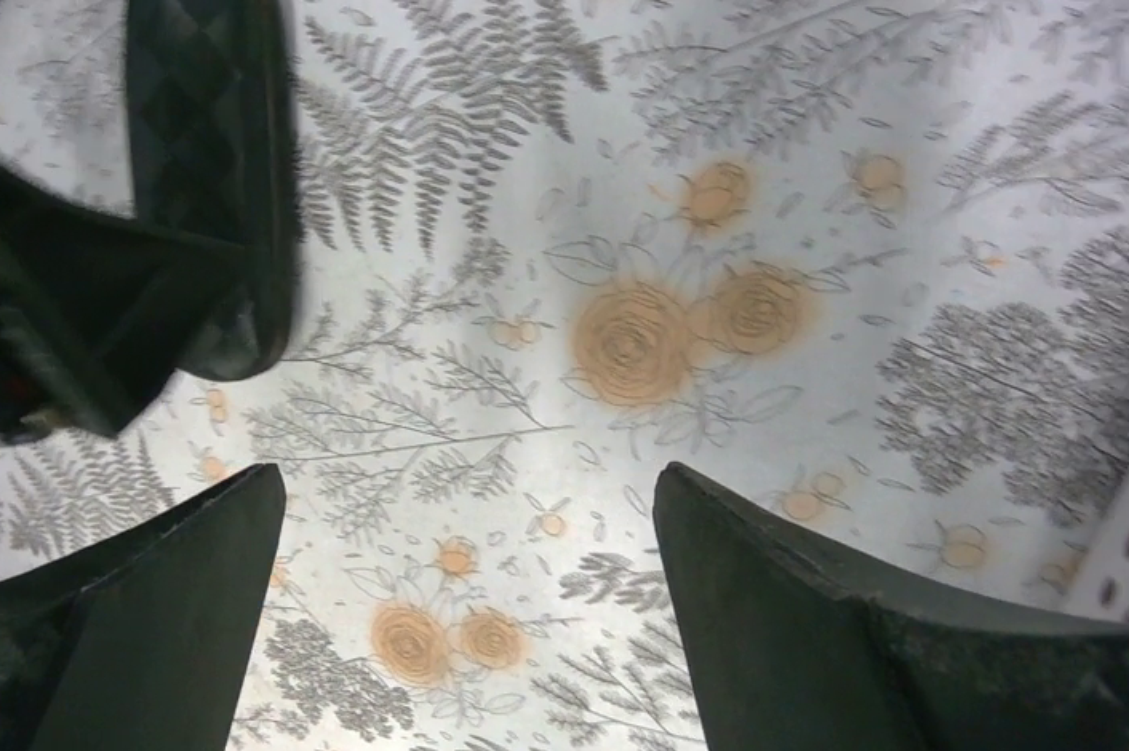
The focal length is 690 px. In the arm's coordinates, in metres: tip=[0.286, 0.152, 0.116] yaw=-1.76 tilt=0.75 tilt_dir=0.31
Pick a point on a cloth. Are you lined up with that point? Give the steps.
Cloth: pixel (723, 235)
Spot straight below the gripper: (596, 374)
Offset right in the picture ≈ 0.041 m
Offset up in the picture ≈ 0.049 m
Picture right, in the arm's axes = (cos(yaw), sin(yaw)) = (cos(-1.76), sin(-1.76)) = (-0.188, -0.982)
Picture up, in the arm's axes = (-sin(yaw), cos(yaw)) = (0.982, -0.188)
Move = offset right * picture right + offset up * picture up = 0.041 * (-0.188, -0.982) + 0.049 * (0.982, -0.188) = (0.040, -0.049) m
Target = tip + move = (0.286, 0.152) + (0.040, -0.049) = (0.326, 0.103) m
Distance to move = sqrt(0.040^2 + (-0.049)^2) = 0.063 m
Lined up (within 0.02 m)? 0.063 >= 0.02, so no
